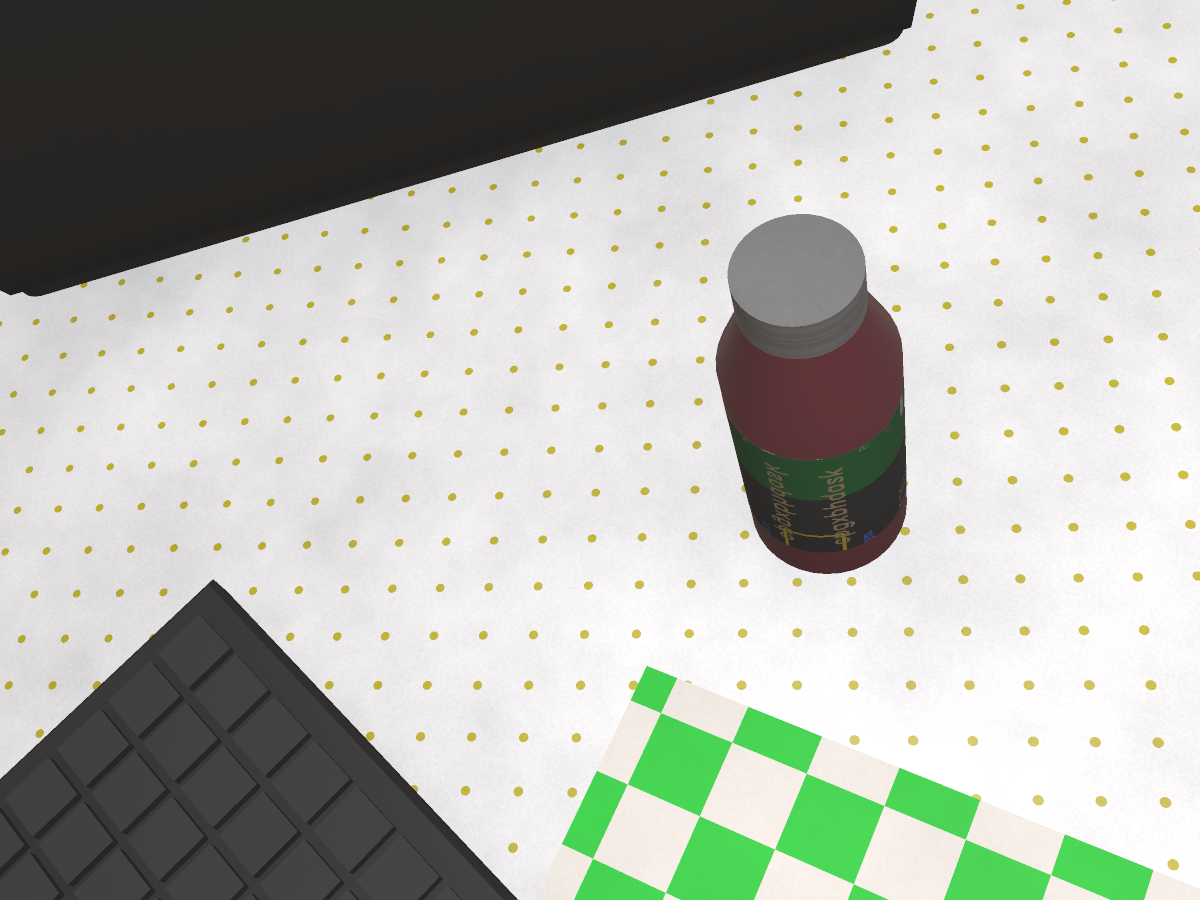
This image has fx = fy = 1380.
width of the bottle near <814, 395> in scene: 4.3 centimetres
